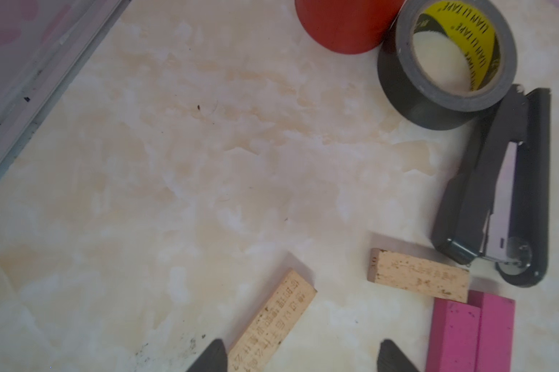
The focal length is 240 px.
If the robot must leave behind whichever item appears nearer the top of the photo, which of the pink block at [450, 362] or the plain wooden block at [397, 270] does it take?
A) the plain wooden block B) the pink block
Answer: B)
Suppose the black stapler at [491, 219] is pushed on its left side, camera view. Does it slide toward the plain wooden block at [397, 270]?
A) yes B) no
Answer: B)
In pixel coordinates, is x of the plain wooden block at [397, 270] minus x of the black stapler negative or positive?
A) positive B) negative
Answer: B)
